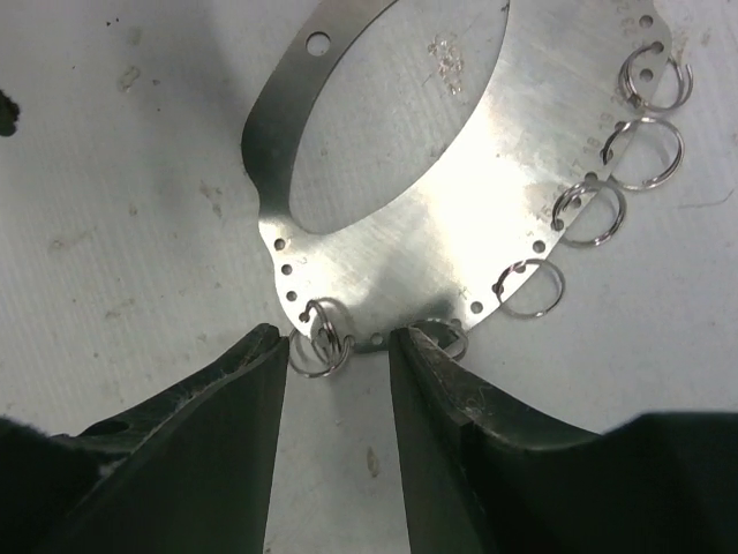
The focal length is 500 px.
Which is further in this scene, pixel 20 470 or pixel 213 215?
pixel 213 215

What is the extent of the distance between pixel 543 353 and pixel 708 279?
0.194 feet

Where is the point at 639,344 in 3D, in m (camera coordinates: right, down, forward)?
(0.092, 0.023, 0.174)

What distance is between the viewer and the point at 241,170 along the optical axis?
7.35 inches

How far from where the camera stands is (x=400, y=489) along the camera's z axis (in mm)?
183

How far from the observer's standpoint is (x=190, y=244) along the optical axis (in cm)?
18.9

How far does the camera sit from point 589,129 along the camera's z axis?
0.174 meters

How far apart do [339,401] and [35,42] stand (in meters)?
0.188

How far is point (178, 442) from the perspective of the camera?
0.213ft

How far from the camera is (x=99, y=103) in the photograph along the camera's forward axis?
19.2 cm

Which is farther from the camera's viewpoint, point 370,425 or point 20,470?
point 370,425

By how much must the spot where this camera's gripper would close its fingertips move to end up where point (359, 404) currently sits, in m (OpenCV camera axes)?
(0.006, 0.029, 0.034)

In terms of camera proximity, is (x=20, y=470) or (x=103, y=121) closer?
(x=20, y=470)

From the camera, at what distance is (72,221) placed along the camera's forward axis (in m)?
0.194

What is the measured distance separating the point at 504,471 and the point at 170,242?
171mm

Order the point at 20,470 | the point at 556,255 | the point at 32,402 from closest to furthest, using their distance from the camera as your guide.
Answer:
1. the point at 20,470
2. the point at 556,255
3. the point at 32,402

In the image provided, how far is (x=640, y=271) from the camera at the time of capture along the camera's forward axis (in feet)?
0.570

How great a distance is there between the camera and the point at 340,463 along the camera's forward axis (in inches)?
7.26

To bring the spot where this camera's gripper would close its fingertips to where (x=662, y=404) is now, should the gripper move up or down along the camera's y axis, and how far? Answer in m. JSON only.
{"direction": "down", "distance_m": 0.025}

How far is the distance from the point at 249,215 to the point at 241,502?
118 mm

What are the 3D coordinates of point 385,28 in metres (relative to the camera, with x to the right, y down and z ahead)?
(0.006, -0.090, 0.181)

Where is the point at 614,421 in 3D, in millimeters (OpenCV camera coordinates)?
(84, 50, 175)

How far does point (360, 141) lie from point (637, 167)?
0.095 m

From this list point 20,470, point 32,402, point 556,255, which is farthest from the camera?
point 32,402

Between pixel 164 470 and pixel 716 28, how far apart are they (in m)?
0.209

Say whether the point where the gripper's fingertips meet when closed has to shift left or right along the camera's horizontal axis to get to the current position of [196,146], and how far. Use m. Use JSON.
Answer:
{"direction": "left", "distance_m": 0.056}

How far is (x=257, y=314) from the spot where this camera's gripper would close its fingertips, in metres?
0.050
